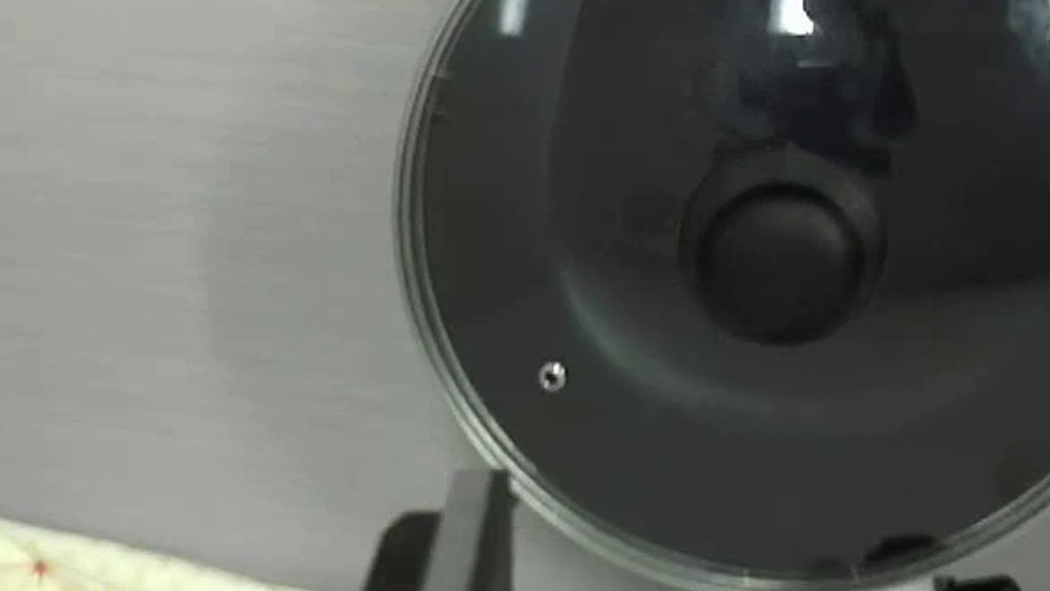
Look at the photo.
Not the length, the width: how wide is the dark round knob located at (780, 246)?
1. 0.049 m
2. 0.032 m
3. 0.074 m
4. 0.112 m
1.
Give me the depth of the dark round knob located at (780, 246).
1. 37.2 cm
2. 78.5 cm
1.
